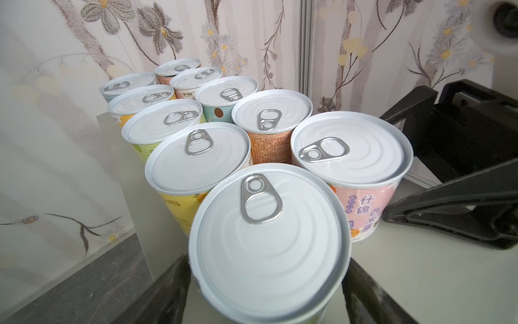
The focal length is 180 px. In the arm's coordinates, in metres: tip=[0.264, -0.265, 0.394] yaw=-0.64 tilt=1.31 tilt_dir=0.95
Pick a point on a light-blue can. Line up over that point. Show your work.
Light-blue can: pixel (220, 93)
Spot straight below the gripper: (263, 264)
Offset right in the picture ~ -0.046 m
Offset up in the picture ~ 0.165 m
Picture right, in the arm's axes = (cos(yaw), sin(yaw)) = (cos(-0.64), sin(-0.64)) = (0.802, -0.597)
Picture up, in the arm's axes = (-sin(yaw), cos(yaw)) = (0.597, 0.802)
Move = offset right * picture right + offset up * picture up = -0.046 * (0.802, -0.597) + 0.165 * (0.597, 0.802) = (0.062, 0.160) m
Goal = tip + move = (0.264, -0.265) + (0.062, 0.160) = (0.326, -0.105) m
Length of the move = sqrt(0.062**2 + 0.160**2) = 0.172 m
Already lined up (within 0.02 m)? 0.172 >= 0.02, so no
